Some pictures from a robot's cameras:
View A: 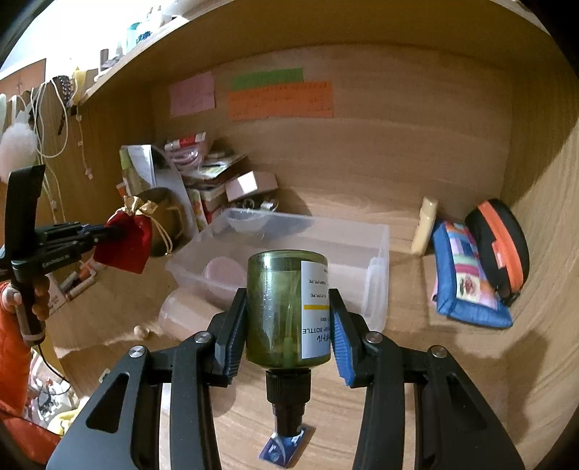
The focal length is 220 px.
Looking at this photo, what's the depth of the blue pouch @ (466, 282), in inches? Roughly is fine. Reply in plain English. 8 inches.
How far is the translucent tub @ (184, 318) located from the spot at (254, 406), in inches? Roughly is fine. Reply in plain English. About 5 inches apart.
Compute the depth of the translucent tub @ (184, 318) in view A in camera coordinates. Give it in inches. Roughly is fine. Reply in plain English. It's about 8 inches away.
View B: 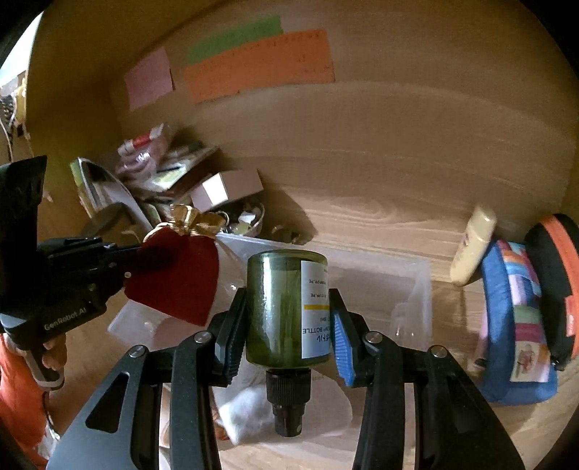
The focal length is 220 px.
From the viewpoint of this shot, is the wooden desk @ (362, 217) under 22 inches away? Yes
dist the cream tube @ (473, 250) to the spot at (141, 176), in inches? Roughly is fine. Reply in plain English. Straight line: 17 inches.
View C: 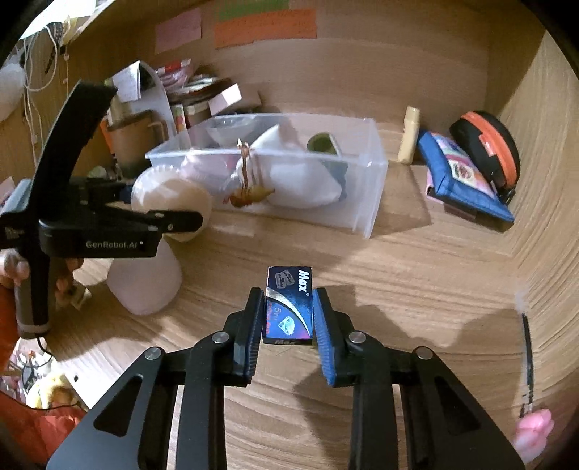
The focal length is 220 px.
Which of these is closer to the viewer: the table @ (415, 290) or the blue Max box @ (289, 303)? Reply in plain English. The blue Max box is closest.
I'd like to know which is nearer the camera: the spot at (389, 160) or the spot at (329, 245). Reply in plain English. Pretty sure it's the spot at (329, 245).
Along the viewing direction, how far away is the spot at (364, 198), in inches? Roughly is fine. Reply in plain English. It's about 7 inches away.
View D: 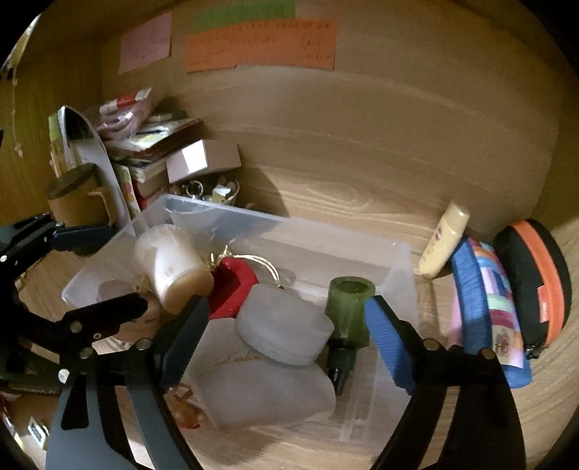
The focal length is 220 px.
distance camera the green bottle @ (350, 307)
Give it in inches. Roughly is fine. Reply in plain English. 6 inches from the camera.
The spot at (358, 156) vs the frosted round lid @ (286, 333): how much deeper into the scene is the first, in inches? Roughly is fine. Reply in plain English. My estimate is 4 inches.
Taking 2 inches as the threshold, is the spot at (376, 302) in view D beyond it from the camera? Yes
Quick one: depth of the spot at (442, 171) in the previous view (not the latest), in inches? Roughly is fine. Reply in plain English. It's about 8 inches away.
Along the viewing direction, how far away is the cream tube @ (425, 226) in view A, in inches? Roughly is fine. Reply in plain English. Somewhere near 12 inches.
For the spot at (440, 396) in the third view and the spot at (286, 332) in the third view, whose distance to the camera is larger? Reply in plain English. Farther: the spot at (286, 332) in the third view
